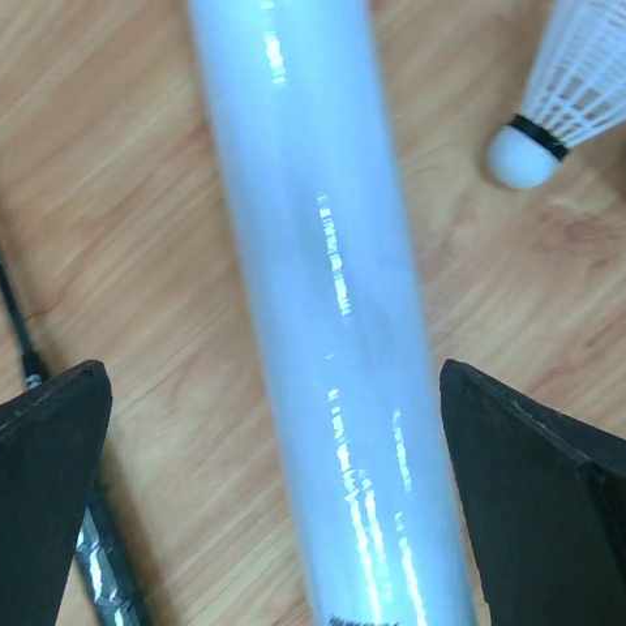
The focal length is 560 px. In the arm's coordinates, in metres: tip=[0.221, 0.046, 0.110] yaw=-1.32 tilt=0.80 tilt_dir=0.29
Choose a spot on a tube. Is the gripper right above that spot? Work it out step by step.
Tube: at (287, 58)
Going straight down, the gripper lands at: (268, 347)
Offset right in the picture ≈ 0.009 m
Offset up in the picture ≈ 0.098 m
Picture right, in the arm's axes = (cos(yaw), sin(yaw)) = (cos(-1.32), sin(-1.32)) = (0.248, -0.969)
Picture up, in the arm's axes = (-sin(yaw), cos(yaw)) = (0.969, 0.248)
Move = offset right * picture right + offset up * picture up = 0.009 * (0.248, -0.969) + 0.098 * (0.969, 0.248) = (0.097, 0.016) m
New position = tip + move = (0.221, 0.046) + (0.097, 0.016) = (0.318, 0.062) m
Distance to move = sqrt(0.097^2 + 0.016^2) = 0.098 m
Lined up (within 0.02 m)? 0.098 >= 0.02, so no
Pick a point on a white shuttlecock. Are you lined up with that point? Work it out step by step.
White shuttlecock: at (625, 48)
Going straight down, the gripper lands at: (268, 347)
Offset right in the picture ≈ 0.123 m
Offset up in the picture ≈ 0.102 m
Picture right, in the arm's axes = (cos(yaw), sin(yaw)) = (cos(-1.32), sin(-1.32)) = (0.248, -0.969)
Picture up, in the arm's axes = (-sin(yaw), cos(yaw)) = (0.969, 0.248)
Move = offset right * picture right + offset up * picture up = 0.123 * (0.248, -0.969) + 0.102 * (0.969, 0.248) = (0.129, -0.094) m
New position = tip + move = (0.221, 0.046) + (0.129, -0.094) = (0.350, -0.048) m
Distance to move = sqrt(0.129^2 + (-0.094)^2) = 0.160 m
Lined up (within 0.02 m)? 0.160 >= 0.02, so no
